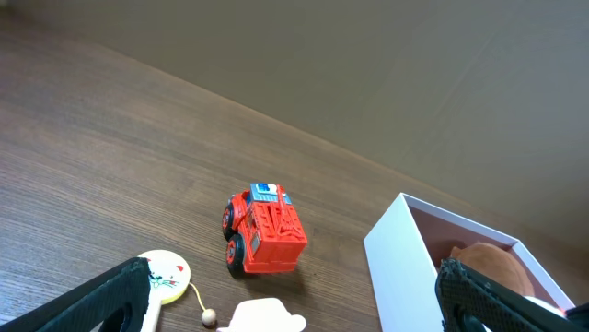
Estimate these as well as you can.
Query: What is the distance between the camera and the white toy near (260,314), in inches? Use a full sentence.
Result: The white toy near (260,314) lies at roughly 8.6 in from the camera.
Query: Estimate how far the white toy near (260,314) sits to the left or right of the gripper tips. (in inches) Use a full sentence.
Result: Measured left/right from the fingertips, the white toy near (260,314) sits 1.0 in left.
Query: Distance between end-effector fingertips and the red toy near (262,229), in inches? Use a full sentence.
Result: The distance separating the red toy near (262,229) from the fingertips is 6.5 in.
